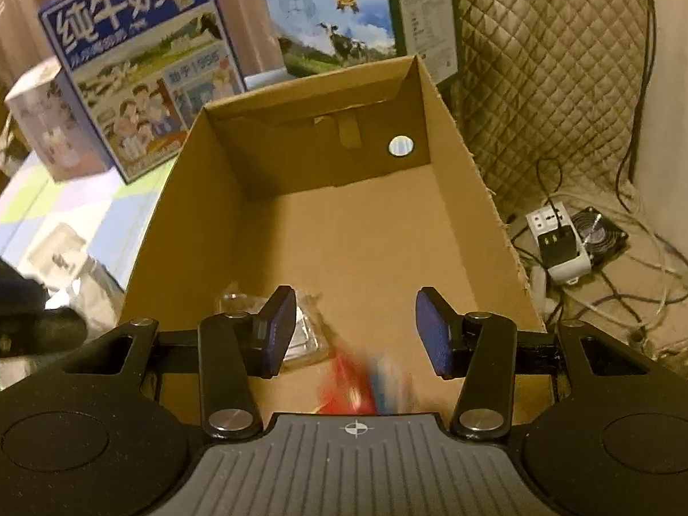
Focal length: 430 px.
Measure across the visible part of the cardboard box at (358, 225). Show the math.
Physical span ≈ 25.0 cm
Opposite edges: (327, 331), (409, 57)
Apparent span = √((409 − 327)² + (331 − 57)²) = 286 px
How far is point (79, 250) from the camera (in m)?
0.468
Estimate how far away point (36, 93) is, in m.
0.491
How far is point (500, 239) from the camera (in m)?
0.209
